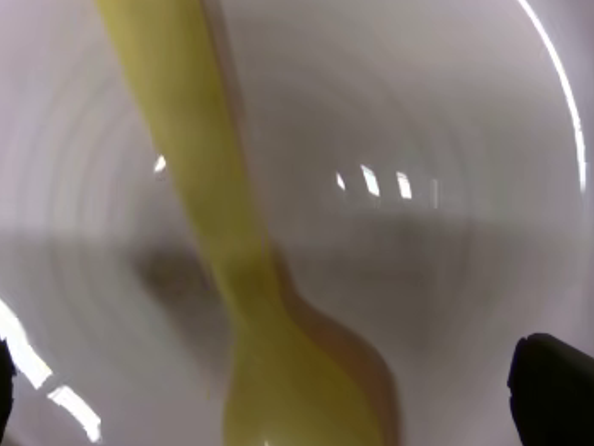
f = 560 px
The horizontal offset in the image from the tool tip to the plate near <487, 110> is 51mm to the right.
With the gripper as reference, the yellow spoon near <205, 187> sits to the left.
The fingertips would draw even with the yellow spoon near <205, 187> after a forward move of 41mm.
In the gripper frame, the plate near <487, 110>'s up/down displacement from the approach line is 30mm up.
The along-axis distance from the fingertips to the plate near <487, 110> works out to 46mm.
The vertical component of the yellow spoon near <205, 187>'s offset from the gripper axis, in the wrist image, is 12mm up.
